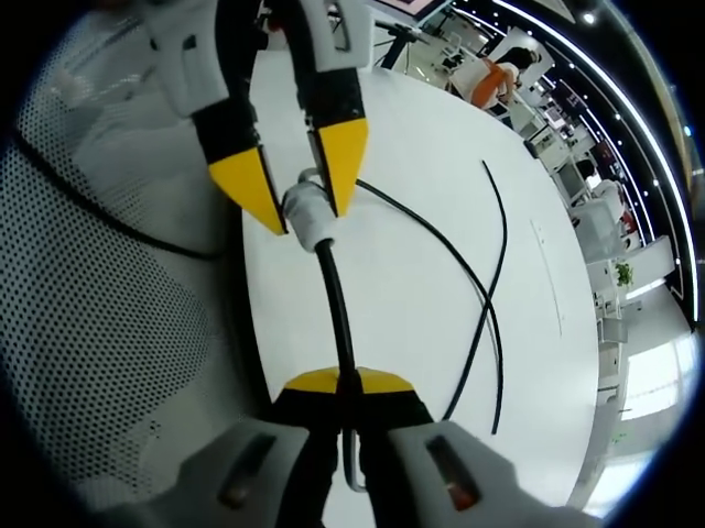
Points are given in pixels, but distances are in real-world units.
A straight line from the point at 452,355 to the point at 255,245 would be 22.6 cm long.
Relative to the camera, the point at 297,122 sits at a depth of 25.0 cm.
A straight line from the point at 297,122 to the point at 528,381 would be 51.3 cm long.
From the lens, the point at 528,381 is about 26.5 cm away.
